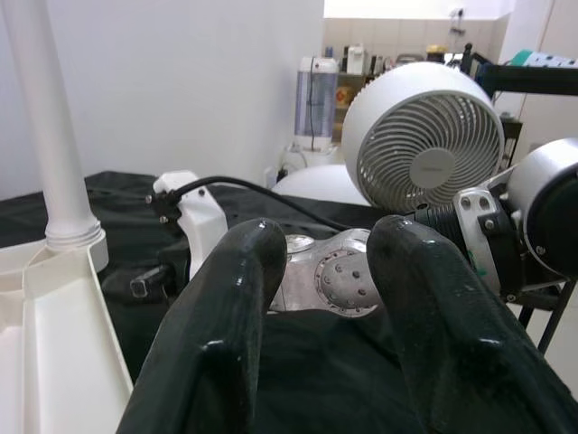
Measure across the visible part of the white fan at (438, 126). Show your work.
Actual size ≈ 22.0 cm
Edges: (349, 172), (489, 101)
Size in the image = √((489 - 349)² + (172 - 101)²) = 157 px
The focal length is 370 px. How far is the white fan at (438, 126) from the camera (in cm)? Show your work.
Depth = focal length · actual size / size in the image = 370 · 22.0 / 157 = 51.8 cm
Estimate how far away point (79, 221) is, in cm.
37.0
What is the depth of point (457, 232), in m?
0.234
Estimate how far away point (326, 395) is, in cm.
24.6
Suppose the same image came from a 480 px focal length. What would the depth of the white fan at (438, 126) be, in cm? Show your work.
Depth = focal length · actual size / size in the image = 480 · 22.0 / 157 = 67.3 cm
